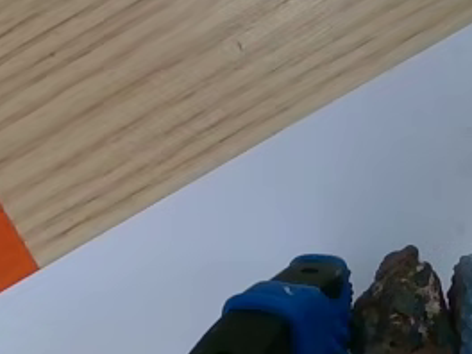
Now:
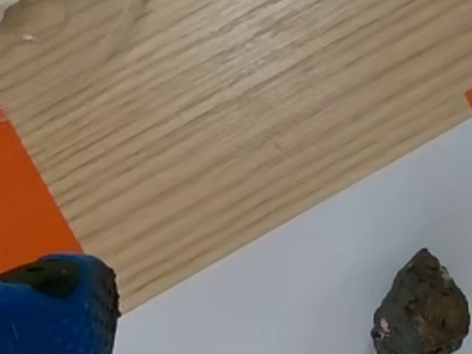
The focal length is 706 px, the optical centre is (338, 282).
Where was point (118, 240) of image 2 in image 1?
[34, 170]
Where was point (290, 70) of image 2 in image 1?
out of view
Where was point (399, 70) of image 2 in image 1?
out of view
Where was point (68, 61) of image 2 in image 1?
out of view
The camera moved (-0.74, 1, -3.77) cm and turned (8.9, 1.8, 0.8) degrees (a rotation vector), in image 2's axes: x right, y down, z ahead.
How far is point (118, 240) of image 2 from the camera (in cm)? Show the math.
Match in image 1: (34, 170)
Lens distortion: small
With the camera's turn undone = (34, 170) rotated by (-8.9, -1.8, -0.8) degrees = (10, 284)
Disparity in x = 10 - 118 = -108 px
Pixels from centre = 10 - 338 = -328 px
Depth = (focal length * move right - pixels from centre * move ahead) / disparity = (706 * (-0.74) - (-328) * (-3.77)) / (-108) = (-522.44 - 1236.56) / (-108) = -1759 / (-108) = 16.3 cm
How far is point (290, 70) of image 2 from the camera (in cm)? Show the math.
Match in image 1: out of view, so can't triangulate
Estimated depth ≈ 16.7 cm
